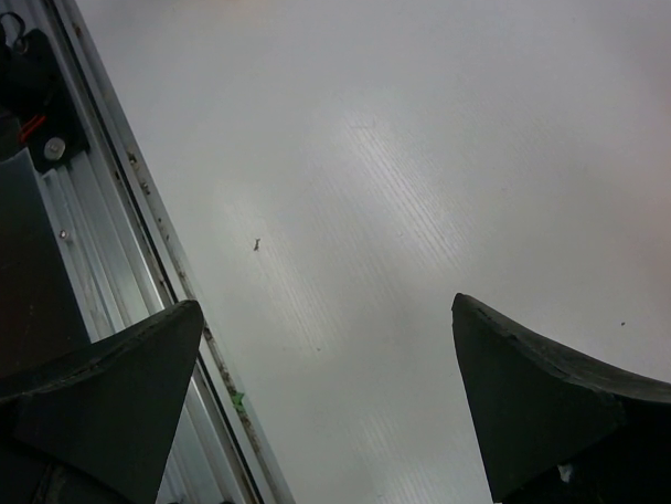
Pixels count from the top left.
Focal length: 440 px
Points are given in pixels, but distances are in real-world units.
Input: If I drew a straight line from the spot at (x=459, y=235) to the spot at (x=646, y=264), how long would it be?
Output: 140 millimetres
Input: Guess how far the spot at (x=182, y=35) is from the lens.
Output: 499 millimetres
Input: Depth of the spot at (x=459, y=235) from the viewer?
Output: 367 millimetres
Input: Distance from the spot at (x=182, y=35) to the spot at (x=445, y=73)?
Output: 305 millimetres
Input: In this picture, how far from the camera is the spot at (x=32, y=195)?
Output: 509 millimetres
